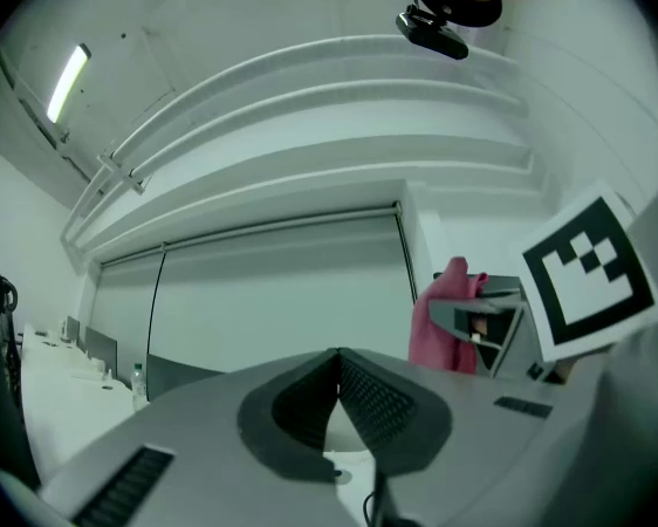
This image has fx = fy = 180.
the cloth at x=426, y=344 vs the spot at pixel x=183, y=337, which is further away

spot at pixel x=183, y=337

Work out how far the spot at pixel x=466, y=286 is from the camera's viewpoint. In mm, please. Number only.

150

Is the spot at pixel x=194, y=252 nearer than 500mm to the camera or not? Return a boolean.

false

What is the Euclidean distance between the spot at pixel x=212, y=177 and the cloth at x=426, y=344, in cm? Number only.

125.5

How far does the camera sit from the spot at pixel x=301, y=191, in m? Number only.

0.829

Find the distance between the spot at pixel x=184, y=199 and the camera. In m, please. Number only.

1.010

